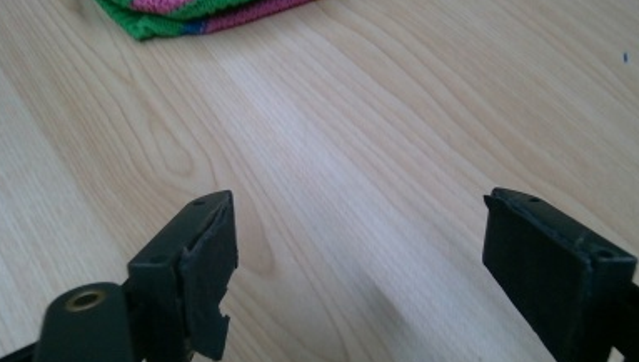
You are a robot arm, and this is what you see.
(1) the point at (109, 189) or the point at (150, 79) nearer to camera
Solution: Of the point at (109, 189) and the point at (150, 79), nearest the camera position is the point at (109, 189).
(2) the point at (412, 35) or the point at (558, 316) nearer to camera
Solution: Of the point at (412, 35) and the point at (558, 316), nearest the camera position is the point at (558, 316).
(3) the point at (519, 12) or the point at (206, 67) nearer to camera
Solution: Of the point at (519, 12) and the point at (206, 67), nearest the camera position is the point at (206, 67).
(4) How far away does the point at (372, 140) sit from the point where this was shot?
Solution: Measured from the camera, the point at (372, 140) is 16.5 centimetres away.
